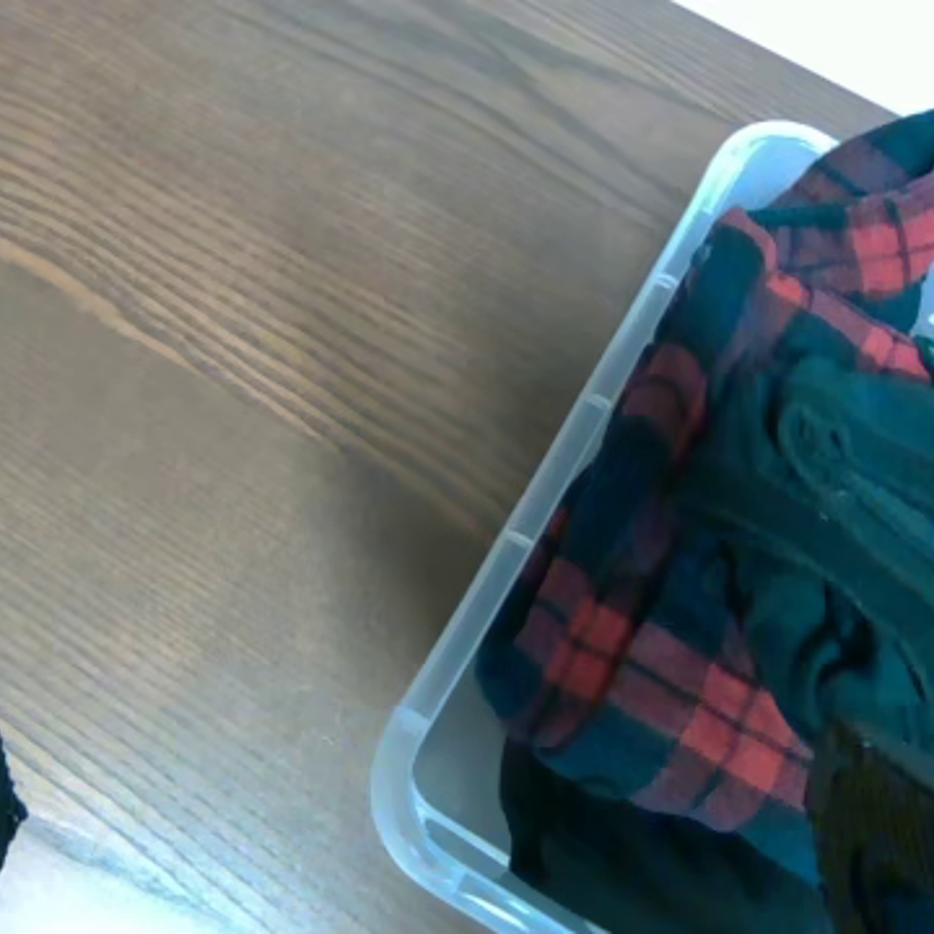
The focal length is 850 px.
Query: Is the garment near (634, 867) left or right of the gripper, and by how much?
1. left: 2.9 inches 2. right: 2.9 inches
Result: 2
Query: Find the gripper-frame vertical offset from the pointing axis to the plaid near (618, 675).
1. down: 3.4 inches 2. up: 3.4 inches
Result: 1
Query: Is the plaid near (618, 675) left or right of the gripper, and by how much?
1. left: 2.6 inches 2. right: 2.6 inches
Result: 2
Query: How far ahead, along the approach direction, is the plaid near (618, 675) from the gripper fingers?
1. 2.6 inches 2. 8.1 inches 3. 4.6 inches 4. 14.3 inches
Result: 3
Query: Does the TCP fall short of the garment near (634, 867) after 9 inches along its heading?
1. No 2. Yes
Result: 1
